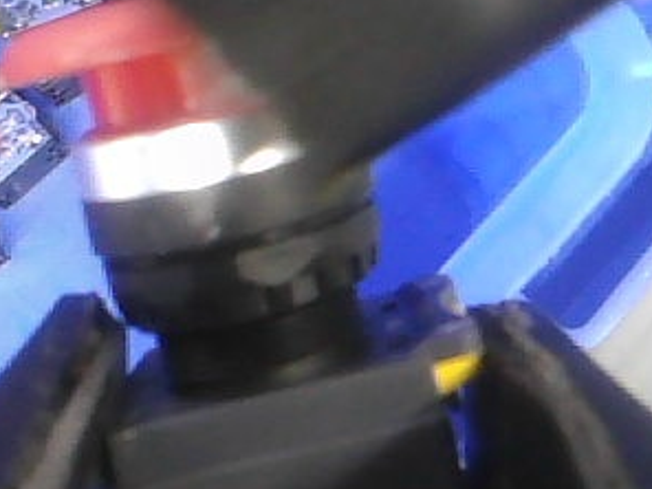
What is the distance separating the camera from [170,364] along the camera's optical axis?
111 mm

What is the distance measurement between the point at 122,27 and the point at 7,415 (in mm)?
35

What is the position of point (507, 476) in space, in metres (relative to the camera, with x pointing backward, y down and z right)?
(-0.105, 0.022, 0.017)

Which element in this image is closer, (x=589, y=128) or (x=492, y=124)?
(x=589, y=128)

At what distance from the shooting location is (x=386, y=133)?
0.10 meters

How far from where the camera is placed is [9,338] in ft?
1.27

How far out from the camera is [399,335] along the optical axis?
10.8 cm

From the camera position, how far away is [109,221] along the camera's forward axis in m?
0.10

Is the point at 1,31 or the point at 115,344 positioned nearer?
the point at 115,344

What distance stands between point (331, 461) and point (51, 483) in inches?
1.01

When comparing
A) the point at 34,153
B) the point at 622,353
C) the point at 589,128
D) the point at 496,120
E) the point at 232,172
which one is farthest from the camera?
the point at 622,353

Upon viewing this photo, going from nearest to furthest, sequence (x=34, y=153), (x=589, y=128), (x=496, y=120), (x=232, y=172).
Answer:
(x=232, y=172)
(x=589, y=128)
(x=496, y=120)
(x=34, y=153)

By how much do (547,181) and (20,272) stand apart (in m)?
0.23

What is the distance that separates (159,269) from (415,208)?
0.29 m

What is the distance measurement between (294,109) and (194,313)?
22 mm

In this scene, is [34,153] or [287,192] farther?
[34,153]

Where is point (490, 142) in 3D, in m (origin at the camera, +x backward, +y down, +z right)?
(-0.328, -0.031, 0.050)

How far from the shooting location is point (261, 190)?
0.325ft

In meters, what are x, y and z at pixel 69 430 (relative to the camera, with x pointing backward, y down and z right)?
(-0.096, 0.016, -0.022)

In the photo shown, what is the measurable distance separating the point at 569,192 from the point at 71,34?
15.3cm

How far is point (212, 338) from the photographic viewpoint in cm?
10.5

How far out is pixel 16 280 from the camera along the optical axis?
1.282 feet

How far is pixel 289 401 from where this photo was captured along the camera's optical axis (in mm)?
101
